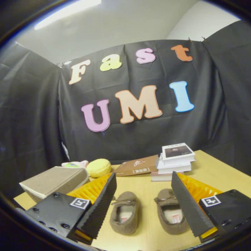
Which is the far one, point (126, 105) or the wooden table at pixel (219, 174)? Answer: Point (126, 105).
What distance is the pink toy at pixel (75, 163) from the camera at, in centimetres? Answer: About 72.8cm.
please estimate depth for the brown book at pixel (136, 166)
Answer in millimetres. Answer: About 595mm.
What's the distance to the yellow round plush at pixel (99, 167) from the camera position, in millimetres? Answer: About 631mm.
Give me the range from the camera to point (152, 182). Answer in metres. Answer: About 0.481m.
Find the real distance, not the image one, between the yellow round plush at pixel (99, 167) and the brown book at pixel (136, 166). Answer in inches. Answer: About 8.9in.
